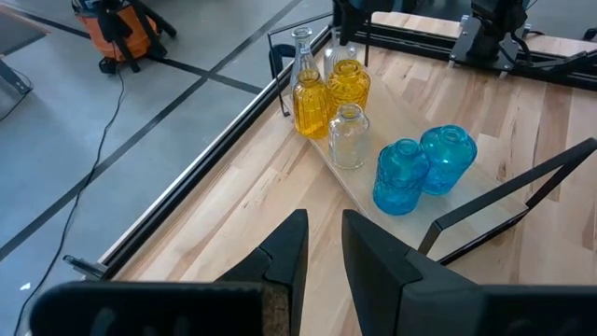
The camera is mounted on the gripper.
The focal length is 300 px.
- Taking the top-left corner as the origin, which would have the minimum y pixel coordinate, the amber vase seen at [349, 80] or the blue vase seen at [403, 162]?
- The amber vase.
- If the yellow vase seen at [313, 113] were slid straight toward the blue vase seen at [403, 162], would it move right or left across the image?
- Right.
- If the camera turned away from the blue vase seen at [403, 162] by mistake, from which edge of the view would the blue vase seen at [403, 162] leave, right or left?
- Right.
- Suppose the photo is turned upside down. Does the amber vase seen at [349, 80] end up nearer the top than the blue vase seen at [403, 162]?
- No.
